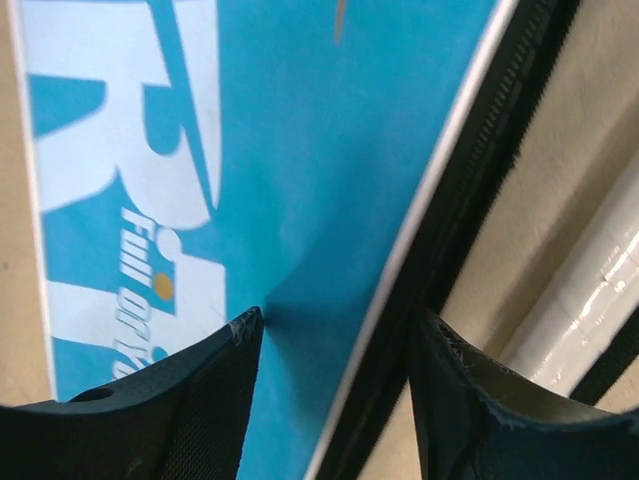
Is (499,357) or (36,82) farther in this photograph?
(36,82)

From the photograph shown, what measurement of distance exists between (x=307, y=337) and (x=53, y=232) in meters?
0.128

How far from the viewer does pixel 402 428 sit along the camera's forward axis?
0.611 feet

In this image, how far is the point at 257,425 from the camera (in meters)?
0.188

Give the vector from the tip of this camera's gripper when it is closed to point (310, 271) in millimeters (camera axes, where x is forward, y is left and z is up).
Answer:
(14, 12, 15)

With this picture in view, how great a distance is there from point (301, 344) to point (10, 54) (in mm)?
182

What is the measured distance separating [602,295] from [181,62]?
6.51 inches

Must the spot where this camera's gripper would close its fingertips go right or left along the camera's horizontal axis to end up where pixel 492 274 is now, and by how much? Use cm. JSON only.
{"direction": "right", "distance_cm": 5.8}

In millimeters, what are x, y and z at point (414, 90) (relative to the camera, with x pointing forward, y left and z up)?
(137, -31, 48)

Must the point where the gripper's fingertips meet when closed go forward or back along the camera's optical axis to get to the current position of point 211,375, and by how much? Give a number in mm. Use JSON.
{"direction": "back", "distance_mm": 53}

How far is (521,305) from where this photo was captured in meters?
0.157

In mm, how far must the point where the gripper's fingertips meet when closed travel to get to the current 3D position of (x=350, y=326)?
16

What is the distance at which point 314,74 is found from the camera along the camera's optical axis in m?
0.146

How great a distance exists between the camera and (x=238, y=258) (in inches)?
6.77

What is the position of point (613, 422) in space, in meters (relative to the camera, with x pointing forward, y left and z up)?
(0.037, -0.028, -0.017)

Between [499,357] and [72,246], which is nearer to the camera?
[499,357]

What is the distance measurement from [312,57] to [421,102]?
40 millimetres

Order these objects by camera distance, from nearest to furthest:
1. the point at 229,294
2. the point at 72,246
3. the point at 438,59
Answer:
the point at 438,59, the point at 229,294, the point at 72,246

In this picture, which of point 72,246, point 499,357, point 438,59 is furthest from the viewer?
point 72,246

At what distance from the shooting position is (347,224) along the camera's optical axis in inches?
6.03

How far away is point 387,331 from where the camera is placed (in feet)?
0.535

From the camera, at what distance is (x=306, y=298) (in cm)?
16.5

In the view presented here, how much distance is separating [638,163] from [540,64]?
1.75 inches

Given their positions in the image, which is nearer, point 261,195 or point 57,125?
point 261,195

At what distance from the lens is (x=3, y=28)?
204 millimetres

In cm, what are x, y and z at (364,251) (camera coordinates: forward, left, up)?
(15.3, -1.7, -0.4)

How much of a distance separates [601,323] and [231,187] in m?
0.137
